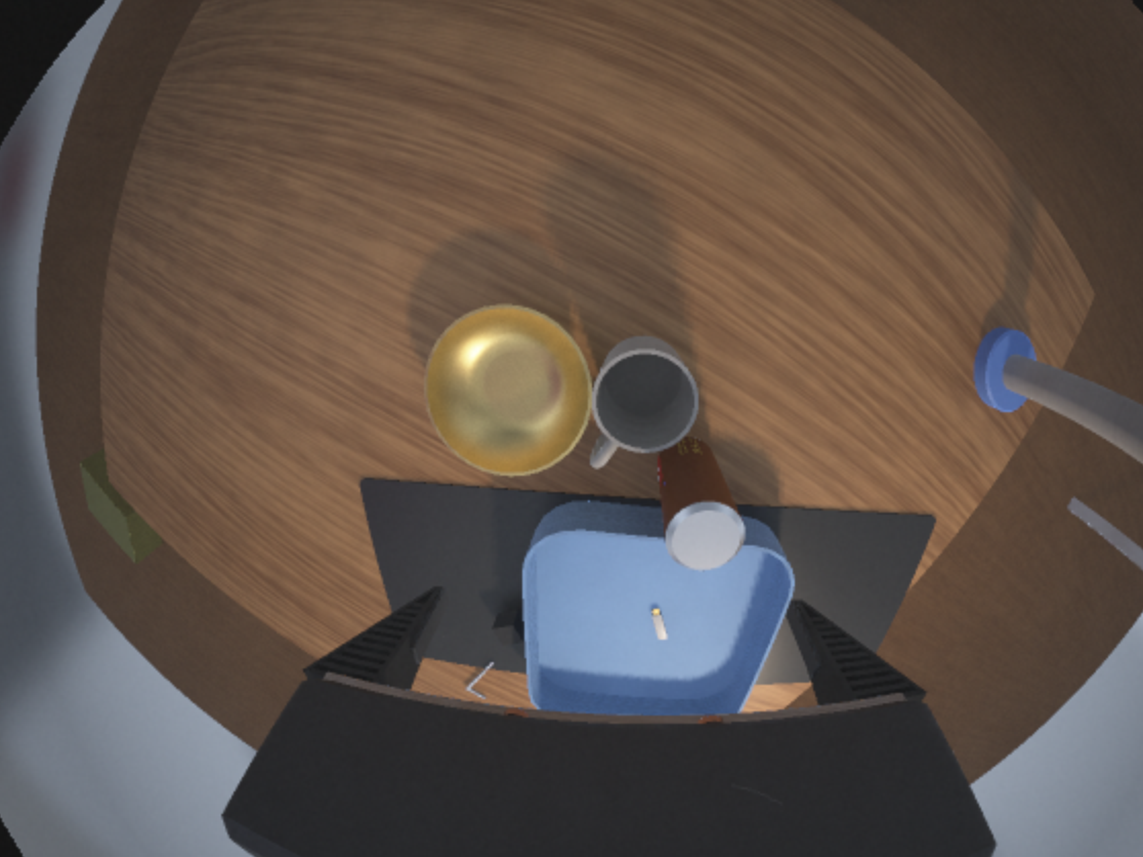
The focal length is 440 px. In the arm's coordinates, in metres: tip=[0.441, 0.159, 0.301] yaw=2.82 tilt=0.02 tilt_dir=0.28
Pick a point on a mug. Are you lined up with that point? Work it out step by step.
Mug: at (642, 398)
Going straight down, the gripper lands at: (630, 388)
Gap right in the picture ≈ 0.010 m
Gap up in the picture ≈ -0.009 m
Picture right, in the arm's axes = (cos(yaw), sin(yaw)) = (cos(2.82), sin(2.82)) = (-0.949, 0.316)
Picture up, in the arm's axes = (-sin(yaw), cos(yaw)) = (-0.316, -0.949)
Move = gap right × picture right + gap up × picture up = 0.010 × (-0.949, 0.316) + (-0.009) × (-0.316, -0.949) = (-0.007, 0.012) m
Goal = tip + move = (0.441, 0.159) + (-0.007, 0.012) = (0.434, 0.171) m
Distance to move = √((-0.007)² + 0.012²) = 0.014 m
Lined up (within 0.02 m)? 0.014 < 0.02, so yes
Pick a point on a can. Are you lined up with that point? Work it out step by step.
Can: at (697, 507)
Going straight down, the gripper lands at: (630, 388)
Gap right in the picture ≈ 0.045 m
Gap up in the picture ≈ -0.045 m
Picture right, in the arm's axes = (cos(yaw), sin(yaw)) = (cos(2.82), sin(2.82)) = (-0.949, 0.316)
Picture up, in the arm's axes = (-sin(yaw), cos(yaw)) = (-0.316, -0.949)
Move = gap right × picture right + gap up × picture up = 0.045 × (-0.949, 0.316) + (-0.045) × (-0.316, -0.949) = (-0.028, 0.057) m
Goal = tip + move = (0.441, 0.159) + (-0.028, 0.057) = (0.413, 0.216) m
Distance to move = √((-0.028)² + 0.057²) = 0.064 m
Lined up (within 0.02 m)? 0.064 ≥ 0.02, so no
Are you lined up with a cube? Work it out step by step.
Cube: at (509, 628)
Going straight down, the gripper lands at: (630, 388)
Gap right in the picture ≈ -0.124 m
Gap up in the picture ≈ -0.260 m
Picture right, in the arm's axes = (cos(yaw), sin(yaw)) = (cos(2.82), sin(2.82)) = (-0.949, 0.316)
Picture up, in the arm's axes = (-sin(yaw), cos(yaw)) = (-0.316, -0.949)
Move = gap right × picture right + gap up × picture up = -0.124 × (-0.949, 0.316) + (-0.260) × (-0.316, -0.949) = (0.200, 0.208) m
Goal = tip + move = (0.441, 0.159) + (0.200, 0.208) = (0.641, 0.367) m
Distance to move = √(0.200² + 0.208²) = 0.289 m
Lined up (within 0.02 m)? 0.289 ≥ 0.02, so no
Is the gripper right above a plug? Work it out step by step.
Plug: at (658, 624)
Going straight down, the gripper lands at: (630, 388)
Gap right in the picture ≈ 0.040 m
Gap up in the picture ≈ -0.256 m
Picture right, in the arm's axes = (cos(yaw), sin(yaw)) = (cos(2.82), sin(2.82)) = (-0.949, 0.316)
Picture up, in the arm's axes = (-sin(yaw), cos(yaw)) = (-0.316, -0.949)
Move = gap right × picture right + gap up × picture up = 0.040 × (-0.949, 0.316) + (-0.256) × (-0.316, -0.949) = (0.043, 0.256) m
Goal = tip + move = (0.441, 0.159) + (0.043, 0.256) = (0.484, 0.415) m
Distance to move = √(0.043² + 0.256²) = 0.260 m
Lined up (within 0.02 m)? 0.260 ≥ 0.02, so no
